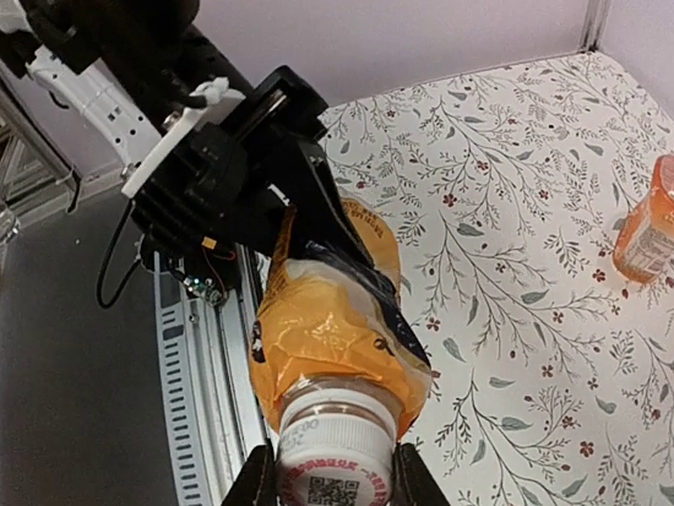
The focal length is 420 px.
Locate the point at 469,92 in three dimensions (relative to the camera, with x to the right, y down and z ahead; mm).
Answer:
(210, -252, 603)

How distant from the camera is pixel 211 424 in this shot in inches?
15.99

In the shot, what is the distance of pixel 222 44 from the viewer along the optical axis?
530 millimetres

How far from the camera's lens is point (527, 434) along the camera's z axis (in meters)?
0.35

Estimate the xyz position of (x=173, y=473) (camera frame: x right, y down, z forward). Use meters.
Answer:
(-0.174, 0.236, 0.381)

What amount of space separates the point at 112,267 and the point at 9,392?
25.4cm

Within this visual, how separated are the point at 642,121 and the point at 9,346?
1.05 metres

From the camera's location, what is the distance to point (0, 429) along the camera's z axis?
0.42 metres

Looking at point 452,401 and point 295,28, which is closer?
point 452,401

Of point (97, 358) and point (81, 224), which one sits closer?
point (97, 358)

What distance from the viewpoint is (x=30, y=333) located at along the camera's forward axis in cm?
49.7

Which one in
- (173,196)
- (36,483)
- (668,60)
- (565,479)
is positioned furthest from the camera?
(668,60)

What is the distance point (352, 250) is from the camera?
0.20m

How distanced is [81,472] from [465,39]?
848 millimetres

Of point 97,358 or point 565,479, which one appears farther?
point 97,358

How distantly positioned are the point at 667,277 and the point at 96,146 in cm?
86.0

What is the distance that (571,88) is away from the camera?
1.904 ft

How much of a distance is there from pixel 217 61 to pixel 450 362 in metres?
0.34

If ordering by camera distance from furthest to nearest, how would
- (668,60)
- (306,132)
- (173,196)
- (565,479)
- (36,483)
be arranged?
(668,60), (36,483), (565,479), (306,132), (173,196)

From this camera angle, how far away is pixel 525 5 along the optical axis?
58.6cm

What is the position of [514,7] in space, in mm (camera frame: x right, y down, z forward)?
(305, -418, 586)

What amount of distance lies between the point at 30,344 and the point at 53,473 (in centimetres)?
19.7

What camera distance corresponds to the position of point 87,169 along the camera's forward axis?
628mm
